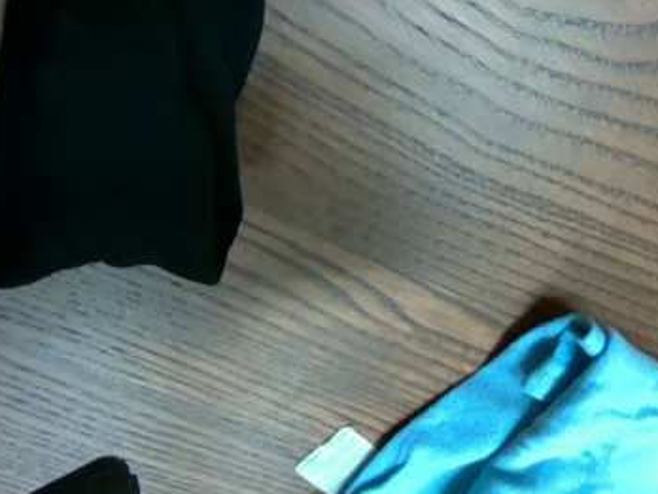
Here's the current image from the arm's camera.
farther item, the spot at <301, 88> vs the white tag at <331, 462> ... white tag at <331, 462>
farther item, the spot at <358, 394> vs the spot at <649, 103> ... spot at <358, 394>
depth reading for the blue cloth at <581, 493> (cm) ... 19.9
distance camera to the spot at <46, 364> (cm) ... 20.3
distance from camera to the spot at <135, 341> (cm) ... 20.3
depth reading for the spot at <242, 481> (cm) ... 22.5
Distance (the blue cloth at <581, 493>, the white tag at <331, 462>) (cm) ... 9.0
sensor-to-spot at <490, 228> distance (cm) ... 19.7
